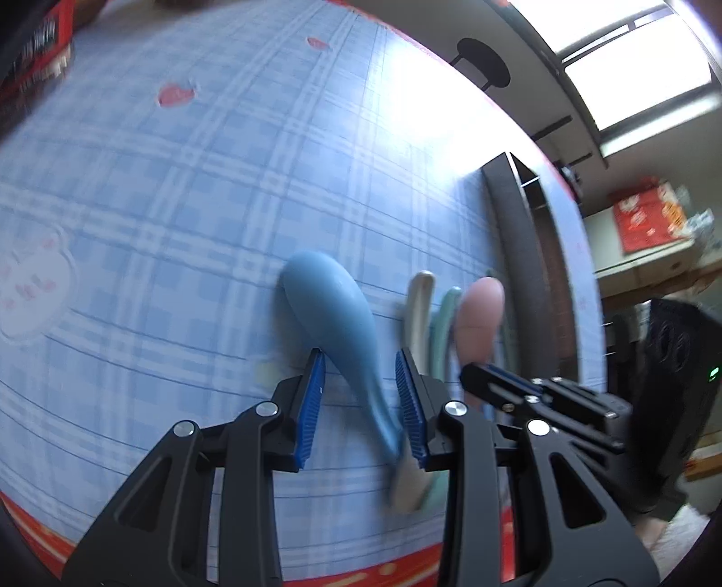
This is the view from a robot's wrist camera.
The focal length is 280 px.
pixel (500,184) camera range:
25.0 cm.
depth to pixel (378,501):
12.5 cm.
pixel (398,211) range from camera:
18.1 cm.
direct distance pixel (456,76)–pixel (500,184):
27.3 cm.
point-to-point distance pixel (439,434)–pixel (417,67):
40.2 cm.
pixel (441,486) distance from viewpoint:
14.6 cm.
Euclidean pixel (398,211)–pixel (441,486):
18.9 cm.
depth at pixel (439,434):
7.0 cm.
